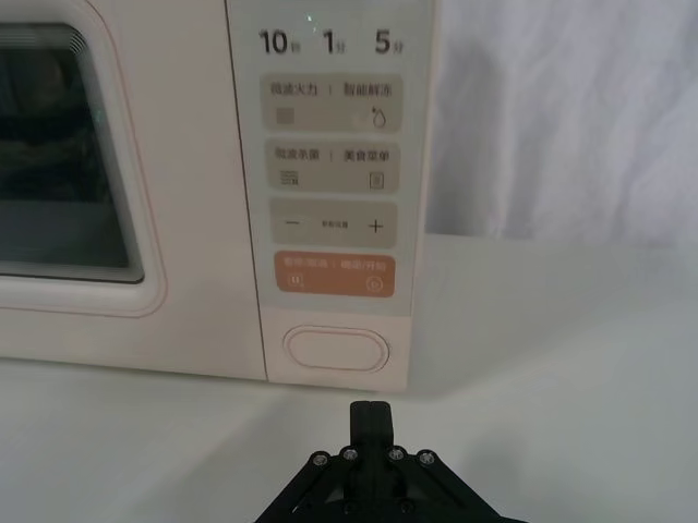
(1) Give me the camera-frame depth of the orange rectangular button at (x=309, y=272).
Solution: Around 21.3 cm.
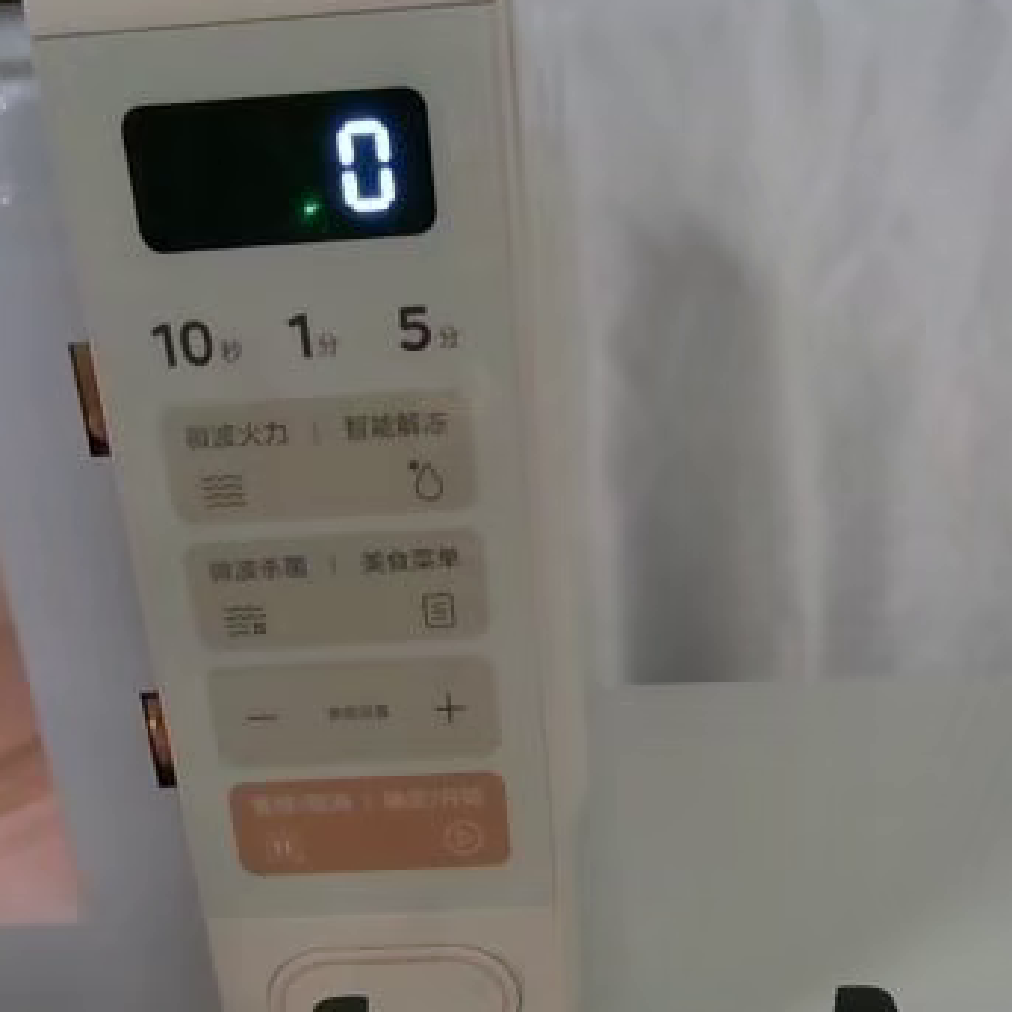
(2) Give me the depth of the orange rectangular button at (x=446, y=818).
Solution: Around 24.8 cm.
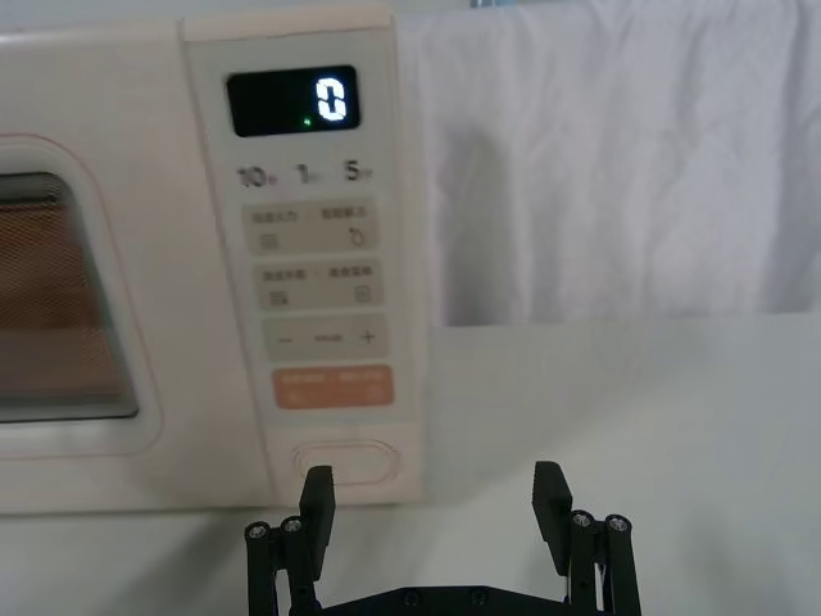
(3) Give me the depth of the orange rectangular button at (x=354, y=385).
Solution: Around 24.8 cm.
